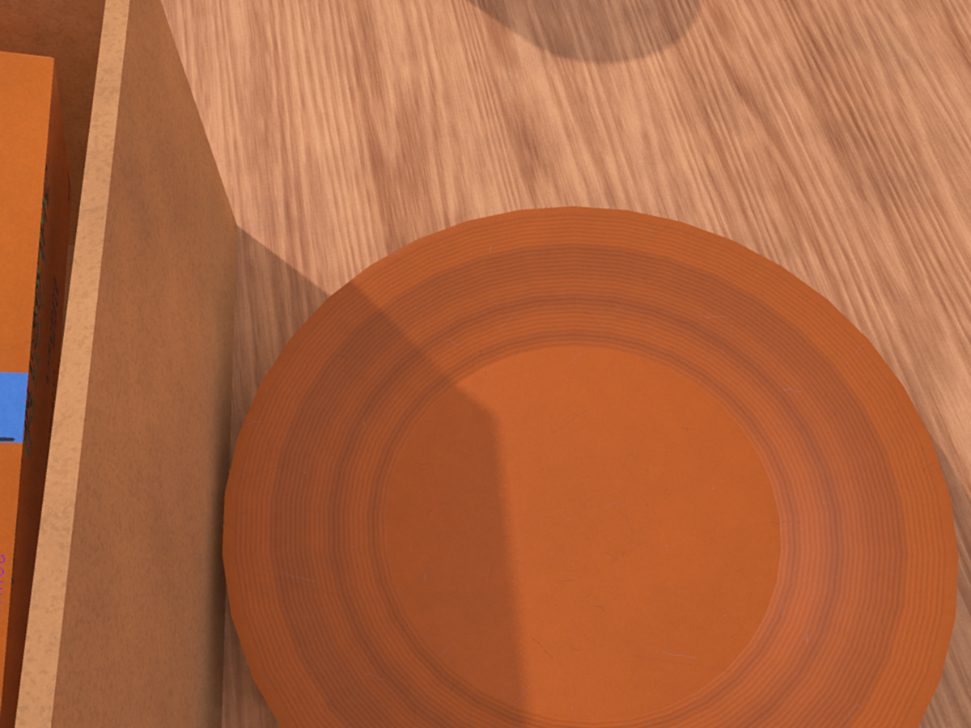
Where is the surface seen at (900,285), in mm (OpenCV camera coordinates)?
(140, -26, 350)

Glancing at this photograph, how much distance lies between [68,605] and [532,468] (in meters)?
0.161

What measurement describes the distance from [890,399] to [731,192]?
0.101 metres

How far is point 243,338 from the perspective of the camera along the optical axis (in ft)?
1.113

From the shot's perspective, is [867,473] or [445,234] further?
[445,234]

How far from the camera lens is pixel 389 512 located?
0.305m

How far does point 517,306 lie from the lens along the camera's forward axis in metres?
0.334

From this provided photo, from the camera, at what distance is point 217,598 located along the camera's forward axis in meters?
0.286

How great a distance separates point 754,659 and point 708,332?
4.02 inches

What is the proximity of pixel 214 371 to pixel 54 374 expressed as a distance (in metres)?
0.054

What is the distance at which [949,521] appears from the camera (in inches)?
11.28

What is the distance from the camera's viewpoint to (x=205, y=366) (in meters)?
0.294

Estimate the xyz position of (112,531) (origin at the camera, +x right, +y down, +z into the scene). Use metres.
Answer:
(-0.073, 0.033, 0.202)

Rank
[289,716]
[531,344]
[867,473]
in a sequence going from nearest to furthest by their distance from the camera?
[289,716] → [867,473] → [531,344]

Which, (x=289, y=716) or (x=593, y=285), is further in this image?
(x=593, y=285)

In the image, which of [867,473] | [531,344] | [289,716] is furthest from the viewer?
[531,344]

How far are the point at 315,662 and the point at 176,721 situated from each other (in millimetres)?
44

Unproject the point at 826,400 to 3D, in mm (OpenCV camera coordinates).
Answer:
(103, 11, 313)

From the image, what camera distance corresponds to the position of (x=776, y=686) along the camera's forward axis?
27.6 cm

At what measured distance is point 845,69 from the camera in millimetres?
399

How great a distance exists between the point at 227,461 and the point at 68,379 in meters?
0.123

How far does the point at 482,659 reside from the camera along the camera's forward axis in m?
0.284
